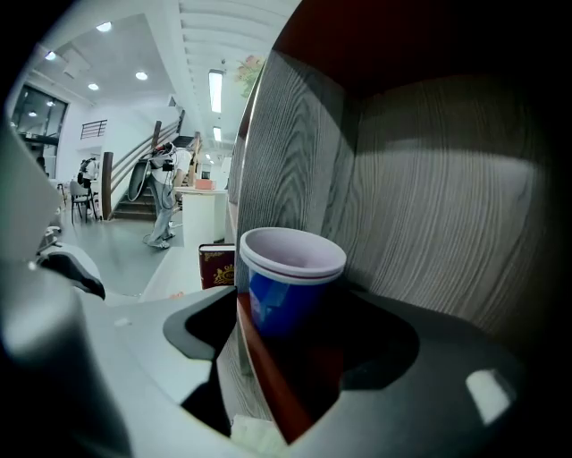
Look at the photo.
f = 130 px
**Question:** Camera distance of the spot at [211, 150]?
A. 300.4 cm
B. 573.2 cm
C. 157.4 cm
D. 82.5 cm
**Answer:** A. 300.4 cm

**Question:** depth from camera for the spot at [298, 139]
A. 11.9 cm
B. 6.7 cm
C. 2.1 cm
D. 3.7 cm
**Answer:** A. 11.9 cm

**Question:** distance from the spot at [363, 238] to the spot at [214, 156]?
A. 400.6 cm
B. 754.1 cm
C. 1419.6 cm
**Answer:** A. 400.6 cm

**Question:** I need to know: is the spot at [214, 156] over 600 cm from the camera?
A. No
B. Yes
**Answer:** A. No

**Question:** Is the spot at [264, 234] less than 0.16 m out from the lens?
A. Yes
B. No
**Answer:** A. Yes

